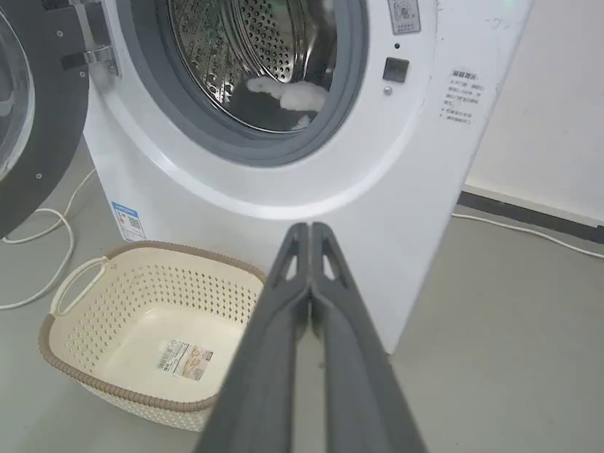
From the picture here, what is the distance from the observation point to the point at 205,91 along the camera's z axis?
576 mm

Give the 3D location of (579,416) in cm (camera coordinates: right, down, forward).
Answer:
(45.4, 31.2, 57.5)

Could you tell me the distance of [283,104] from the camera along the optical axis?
0.60 m

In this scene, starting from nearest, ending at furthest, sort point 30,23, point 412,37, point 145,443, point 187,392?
point 412,37 → point 30,23 → point 145,443 → point 187,392

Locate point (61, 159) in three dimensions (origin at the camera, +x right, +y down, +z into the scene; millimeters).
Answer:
(-338, -94, 489)

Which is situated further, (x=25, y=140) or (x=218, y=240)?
(x=218, y=240)

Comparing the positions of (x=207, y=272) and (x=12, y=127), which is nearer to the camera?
(x=12, y=127)

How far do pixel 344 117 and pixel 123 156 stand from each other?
0.41 m

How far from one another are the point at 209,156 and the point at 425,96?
332mm

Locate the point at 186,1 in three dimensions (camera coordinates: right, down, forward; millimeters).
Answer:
(-179, -349, 531)

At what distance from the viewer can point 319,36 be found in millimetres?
734

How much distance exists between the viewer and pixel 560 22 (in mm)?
658

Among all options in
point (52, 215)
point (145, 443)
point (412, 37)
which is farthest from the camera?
point (52, 215)

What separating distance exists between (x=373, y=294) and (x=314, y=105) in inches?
12.85

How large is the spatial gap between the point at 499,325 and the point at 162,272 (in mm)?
653

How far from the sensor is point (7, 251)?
0.79 m

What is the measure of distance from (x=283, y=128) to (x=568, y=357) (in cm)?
66.5

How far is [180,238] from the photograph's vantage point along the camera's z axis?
67.4cm

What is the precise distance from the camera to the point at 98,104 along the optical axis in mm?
555

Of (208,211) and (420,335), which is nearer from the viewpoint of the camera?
(208,211)

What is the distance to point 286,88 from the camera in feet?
2.04

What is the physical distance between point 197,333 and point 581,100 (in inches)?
35.64

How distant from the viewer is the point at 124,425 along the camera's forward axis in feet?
1.76
